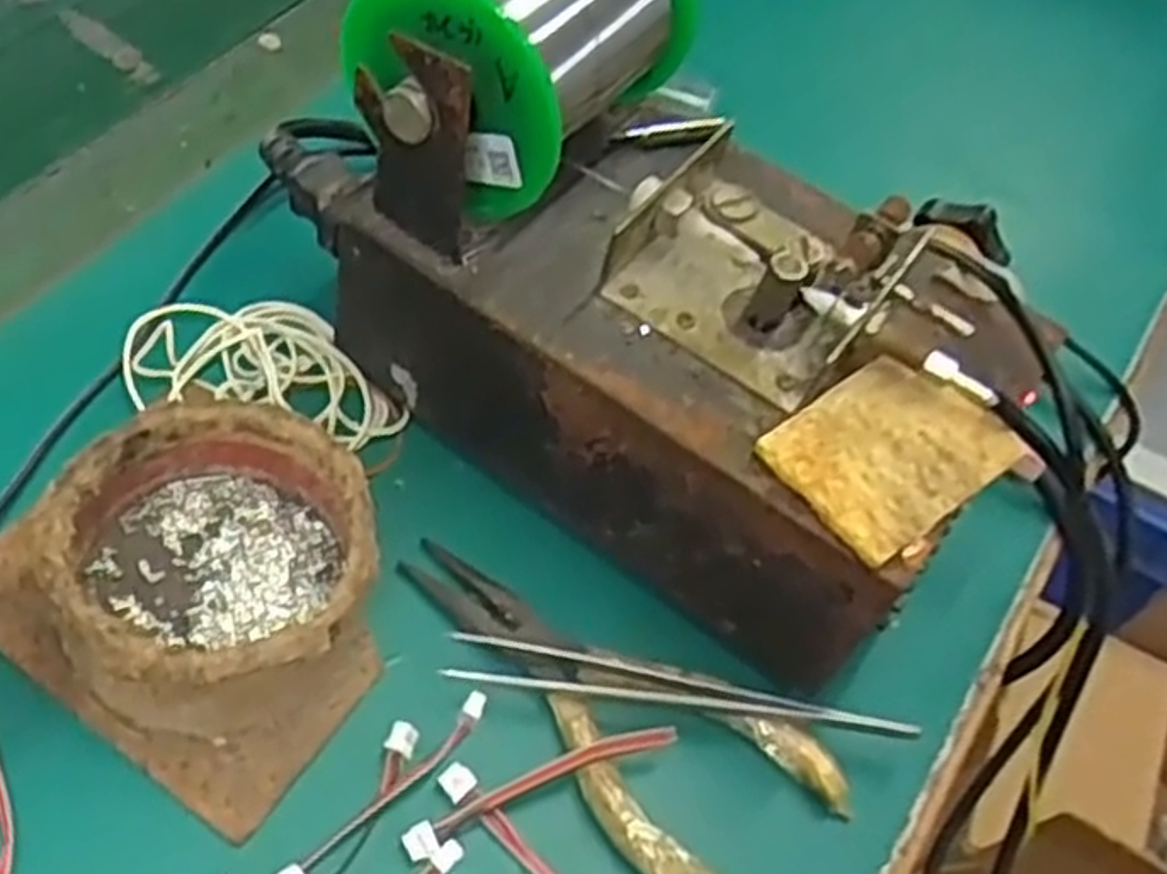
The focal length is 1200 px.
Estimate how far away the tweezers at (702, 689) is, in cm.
32.8
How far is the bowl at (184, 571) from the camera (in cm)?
32.3
